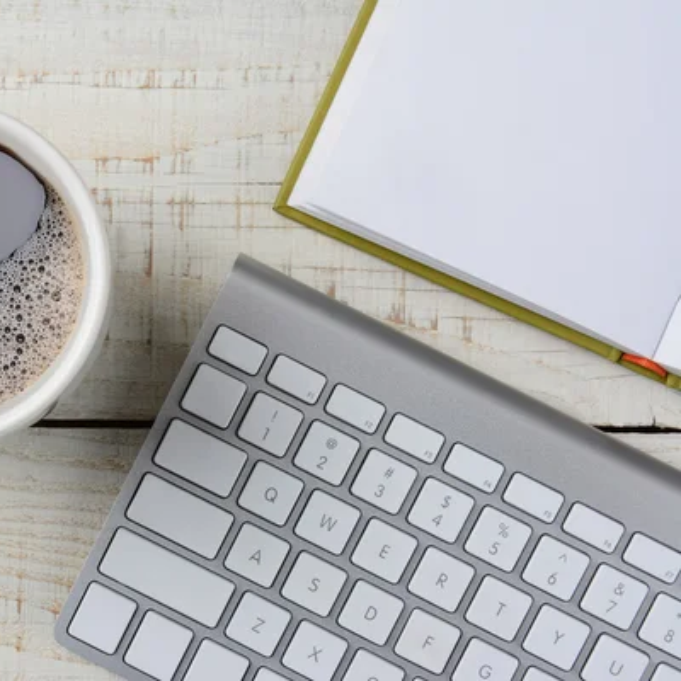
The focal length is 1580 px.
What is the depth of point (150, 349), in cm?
49.9
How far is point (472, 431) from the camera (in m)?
0.474
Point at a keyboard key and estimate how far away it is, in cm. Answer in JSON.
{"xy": [165, 577], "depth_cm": 47.4}
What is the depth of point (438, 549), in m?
0.474
